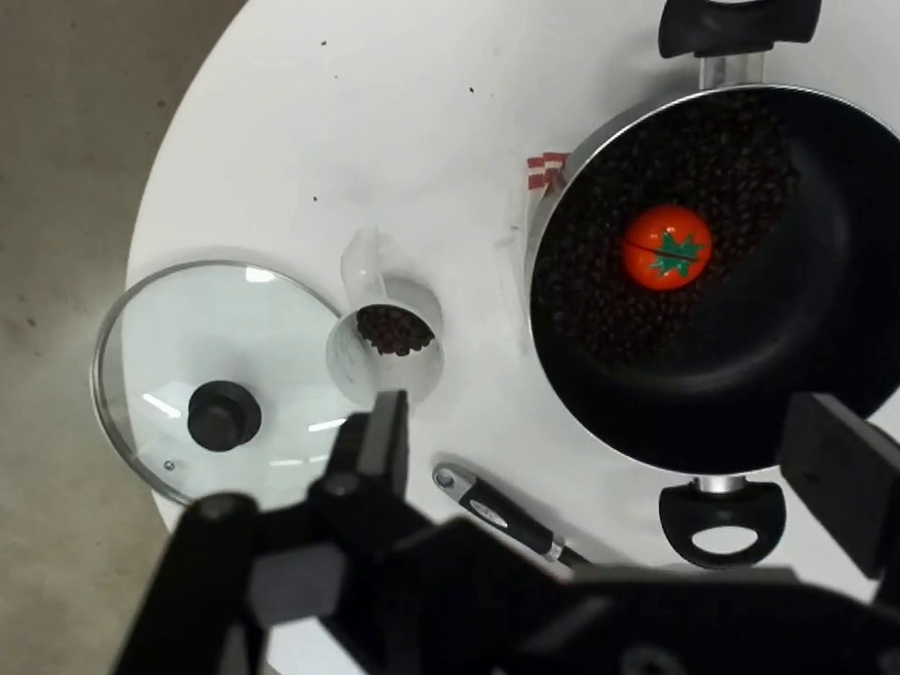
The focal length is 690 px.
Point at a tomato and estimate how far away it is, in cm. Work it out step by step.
Location: (666, 247)
Edge pixels: (622, 248), (712, 248)
Size in the image = 712 - 622 = 90 px
Actual size ≈ 6.3 cm
Distance = focal length * actual size / size in the image = 690 * 6.3 / 90 = 48.3 cm
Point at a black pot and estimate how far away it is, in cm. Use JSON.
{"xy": [848, 375], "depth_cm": 44.3}
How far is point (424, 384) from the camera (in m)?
0.538
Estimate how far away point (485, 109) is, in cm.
49.2
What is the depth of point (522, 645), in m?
0.077
